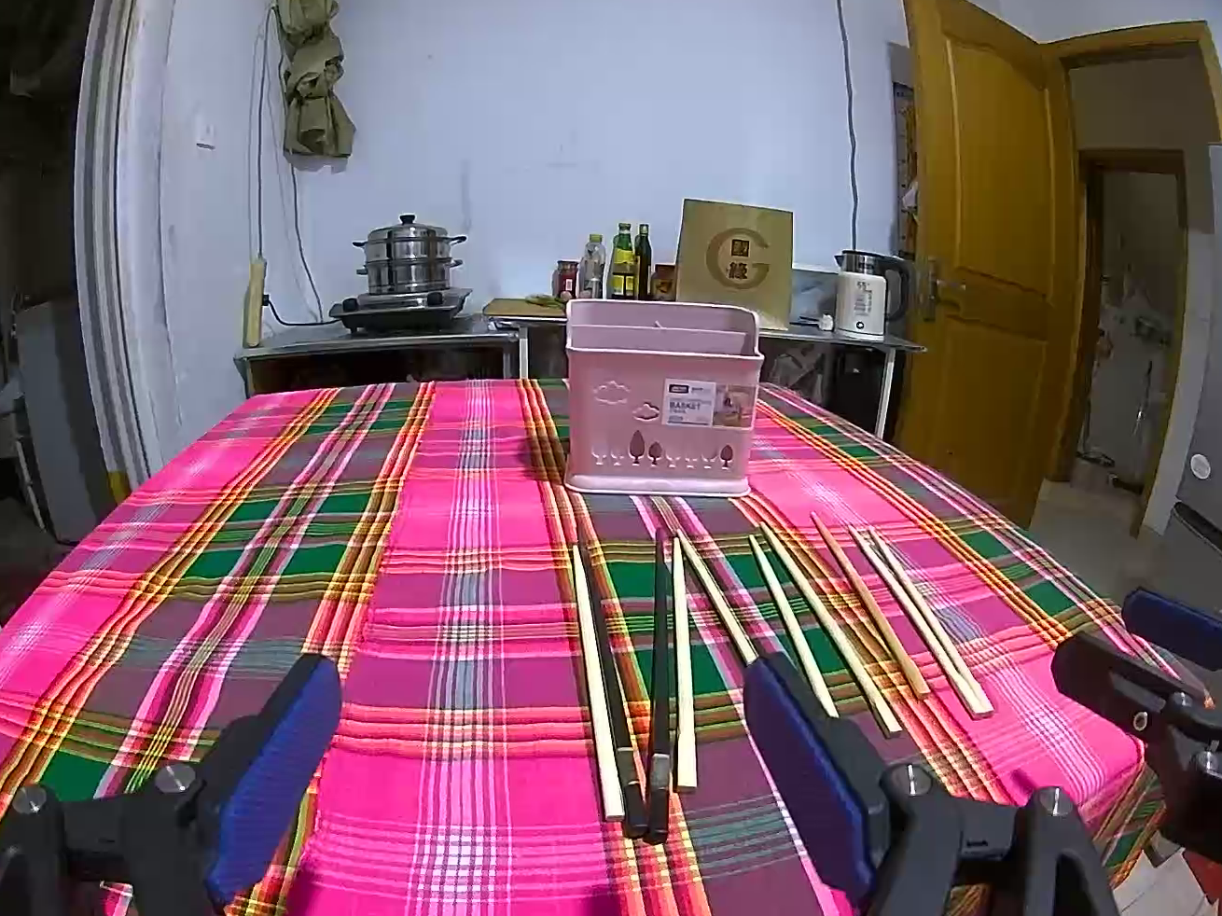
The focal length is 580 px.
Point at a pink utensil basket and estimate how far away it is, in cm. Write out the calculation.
Position in the image: (660, 397)
Opposite edges: (568, 394), (755, 402)
Size in pixels = sqrt((755 - 568)^2 + (402 - 394)^2) = 187 px
True size: about 13.9 cm
Distance = focal length * true size / size in pixels = 580 * 13.9 / 187 = 43.1 cm
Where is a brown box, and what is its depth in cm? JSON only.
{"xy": [734, 261], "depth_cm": 123.9}
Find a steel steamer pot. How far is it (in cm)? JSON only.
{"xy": [410, 258], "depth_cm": 137.5}
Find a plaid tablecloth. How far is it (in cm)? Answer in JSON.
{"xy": [409, 569], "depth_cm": 33.4}
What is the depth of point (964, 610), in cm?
27.4
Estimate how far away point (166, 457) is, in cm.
110.5
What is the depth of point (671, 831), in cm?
17.3
